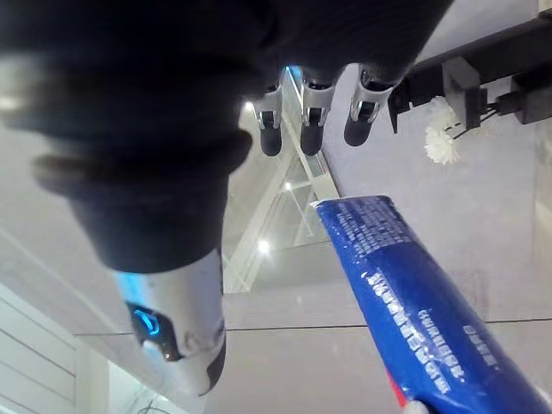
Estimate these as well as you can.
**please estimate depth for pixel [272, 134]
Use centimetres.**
18.0

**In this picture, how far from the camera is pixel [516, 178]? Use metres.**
0.431

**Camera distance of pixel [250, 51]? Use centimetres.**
5.4

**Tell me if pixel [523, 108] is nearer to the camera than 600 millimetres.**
Yes.

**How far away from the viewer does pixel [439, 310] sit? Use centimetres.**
8.1

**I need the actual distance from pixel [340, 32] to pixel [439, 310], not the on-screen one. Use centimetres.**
8.2

